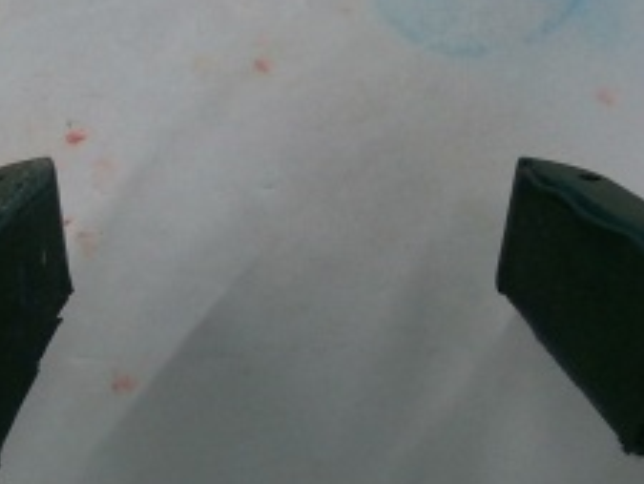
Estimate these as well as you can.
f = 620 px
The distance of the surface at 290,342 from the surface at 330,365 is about 0.9 centimeters.
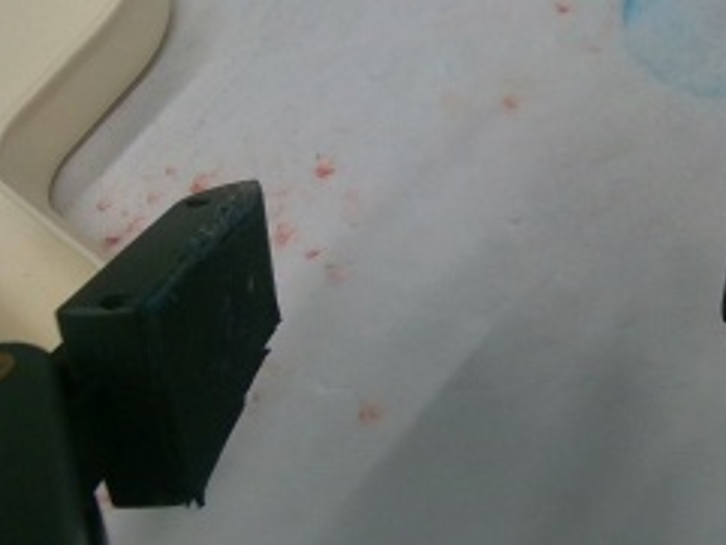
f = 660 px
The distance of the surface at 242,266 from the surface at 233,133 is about 8.1 centimeters.
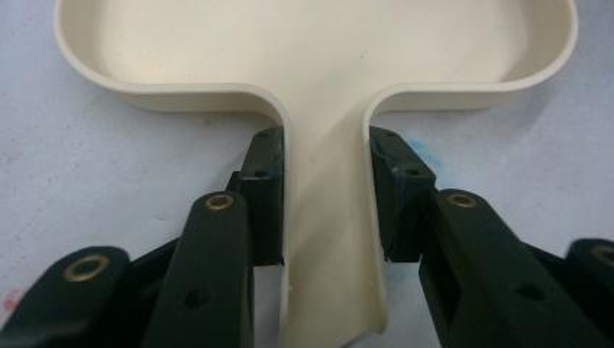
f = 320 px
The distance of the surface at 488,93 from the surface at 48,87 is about 15.3 centimeters.
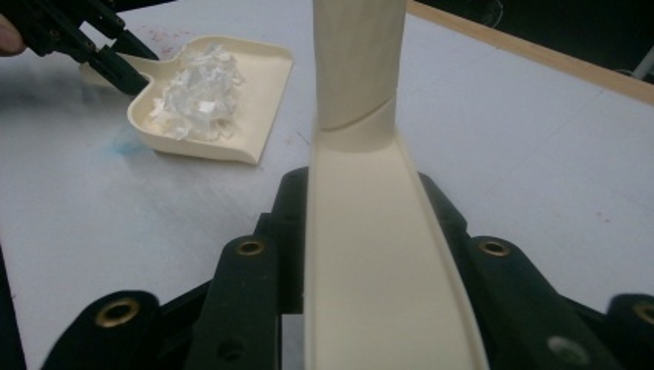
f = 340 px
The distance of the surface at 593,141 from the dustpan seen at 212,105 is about 32.0 centimeters.
